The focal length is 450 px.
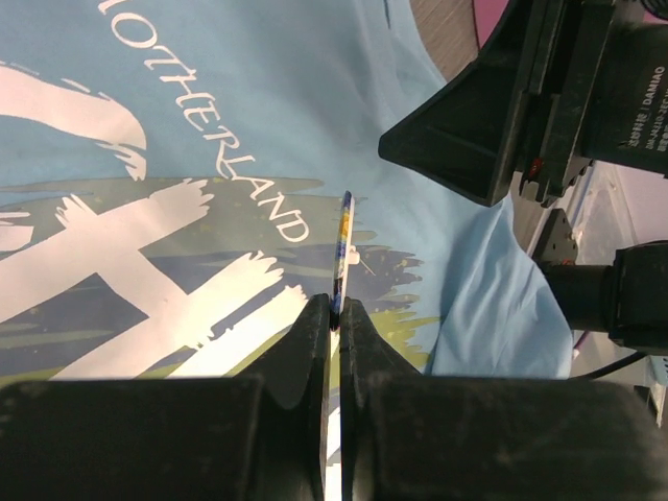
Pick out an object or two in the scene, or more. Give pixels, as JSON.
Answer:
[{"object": "brooch", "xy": [344, 235]}]

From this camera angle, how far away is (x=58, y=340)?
0.17 metres

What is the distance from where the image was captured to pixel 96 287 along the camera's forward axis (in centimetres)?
17.6

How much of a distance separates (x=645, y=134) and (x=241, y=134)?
0.17m

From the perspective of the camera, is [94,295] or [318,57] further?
[318,57]

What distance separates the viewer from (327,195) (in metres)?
0.26

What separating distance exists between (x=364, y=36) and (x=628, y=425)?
287 mm

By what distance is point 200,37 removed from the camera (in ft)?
0.67

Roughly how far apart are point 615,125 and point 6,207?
9.05 inches

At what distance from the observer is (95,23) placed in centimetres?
17.1

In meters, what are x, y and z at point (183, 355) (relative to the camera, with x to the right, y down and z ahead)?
(-0.067, 0.046, 0.200)

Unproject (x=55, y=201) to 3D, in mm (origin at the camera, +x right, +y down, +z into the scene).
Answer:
(-103, -18, 167)

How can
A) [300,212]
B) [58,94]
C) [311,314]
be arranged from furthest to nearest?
[300,212] → [58,94] → [311,314]

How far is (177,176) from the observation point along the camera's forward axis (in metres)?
0.20

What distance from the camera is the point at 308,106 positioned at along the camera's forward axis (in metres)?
0.25

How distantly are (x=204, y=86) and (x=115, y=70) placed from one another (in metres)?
0.04

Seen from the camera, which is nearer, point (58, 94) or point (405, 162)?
point (58, 94)

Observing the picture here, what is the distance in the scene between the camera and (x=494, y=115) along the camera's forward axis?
20.4 centimetres
